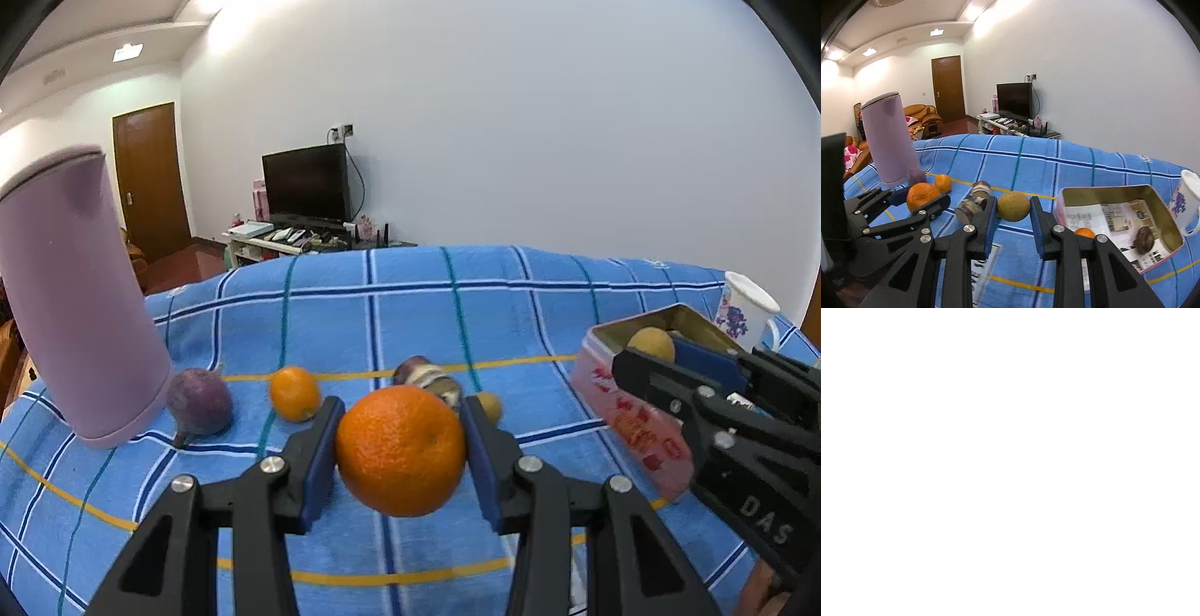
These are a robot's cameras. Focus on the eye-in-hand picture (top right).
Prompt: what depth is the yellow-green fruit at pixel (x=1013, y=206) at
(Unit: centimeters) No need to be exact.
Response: The image puts the yellow-green fruit at pixel (x=1013, y=206) at a depth of 11 cm.

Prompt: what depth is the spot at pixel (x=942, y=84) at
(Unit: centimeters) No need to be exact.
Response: The image puts the spot at pixel (x=942, y=84) at a depth of 345 cm.

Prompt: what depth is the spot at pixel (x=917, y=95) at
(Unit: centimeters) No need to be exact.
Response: The image puts the spot at pixel (x=917, y=95) at a depth of 317 cm.

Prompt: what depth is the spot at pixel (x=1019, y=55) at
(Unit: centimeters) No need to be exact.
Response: The image puts the spot at pixel (x=1019, y=55) at a depth of 159 cm.

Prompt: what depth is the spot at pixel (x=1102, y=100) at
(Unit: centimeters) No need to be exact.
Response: The image puts the spot at pixel (x=1102, y=100) at a depth of 99 cm.

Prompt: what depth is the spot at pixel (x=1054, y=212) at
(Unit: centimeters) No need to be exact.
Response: The image puts the spot at pixel (x=1054, y=212) at a depth of 22 cm.

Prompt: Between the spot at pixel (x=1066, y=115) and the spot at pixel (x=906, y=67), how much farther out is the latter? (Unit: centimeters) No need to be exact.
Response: From the viewpoint, the spot at pixel (x=906, y=67) is farther than the spot at pixel (x=1066, y=115) by approximately 122 cm.

